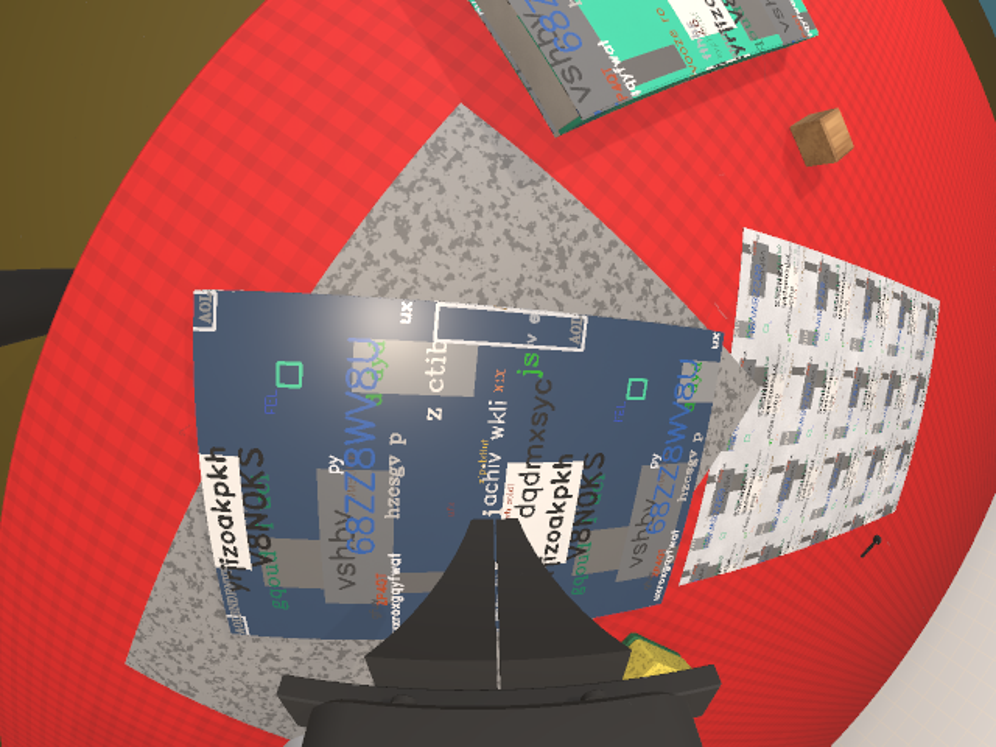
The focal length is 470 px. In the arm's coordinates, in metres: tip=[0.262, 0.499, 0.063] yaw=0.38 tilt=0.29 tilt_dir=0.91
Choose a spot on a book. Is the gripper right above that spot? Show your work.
Book: pixel (434, 444)
Going straight down, the gripper lands at: (458, 457)
Error right in the picture ≈ -0.009 m
Error up in the picture ≈ 0.007 m
Picture right, in the arm's axes = (cos(yaw), sin(yaw)) = (cos(0.38), sin(0.38)) = (0.929, 0.371)
Picture up, in the arm's axes = (-sin(yaw), cos(yaw)) = (-0.371, 0.929)
Move = error right × picture right + error up × picture up = -0.009 × (0.929, 0.371) + 0.007 × (-0.371, 0.929) = (-0.011, 0.003) m
Goal = tip + move = (0.262, 0.499) + (-0.011, 0.003) = (0.251, 0.502) m
Length of the move = √((-0.011)² + 0.003²) = 0.011 m
Lined up (within 0.02 m)? 0.011 < 0.02, so yes
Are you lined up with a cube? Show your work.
Cube: pixel (822, 137)
Going straight down, the gripper lands at: (458, 457)
Error right in the picture ≈ 0.203 m
Error up in the picture ≈ 0.155 m
Picture right, in the arm's axes = (cos(yaw), sin(yaw)) = (cos(0.38), sin(0.38)) = (0.929, 0.371)
Picture up, in the arm's axes = (-sin(yaw), cos(yaw)) = (-0.371, 0.929)
Move = error right × picture right + error up × picture up = 0.203 × (0.929, 0.371) + 0.155 × (-0.371, 0.929) = (0.131, 0.219) m
Goal = tip + move = (0.262, 0.499) + (0.131, 0.219) = (0.393, 0.718) m
Length of the move = √(0.131² + 0.219²) = 0.255 m
Lined up (within 0.02 m)? 0.255 ≥ 0.02, so no
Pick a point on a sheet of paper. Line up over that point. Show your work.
Sheet of paper: pixel (814, 405)
Going straight down, the gripper lands at: (458, 457)
Error right in the picture ≈ 0.232 m
Error up in the picture ≈ -0.007 m (measured in the arm's xy plane; from this camera angle, the point appears above the landing spot)
Picture right, in the arm's axes = (cos(yaw), sin(yaw)) = (cos(0.38), sin(0.38)) = (0.929, 0.371)
Picture up, in the arm's axes = (-sin(yaw), cos(yaw)) = (-0.371, 0.929)
Move = error right × picture right + error up × picture up = 0.232 × (0.929, 0.371) + (-0.007) × (-0.371, 0.929) = (0.218, 0.080) m
Goal = tip + move = (0.262, 0.499) + (0.218, 0.080) = (0.480, 0.579) m
Length of the move = √(0.218² + 0.080²) = 0.232 m
Lined up before the move (within 0.02 m)? 0.232 ≥ 0.02, so no
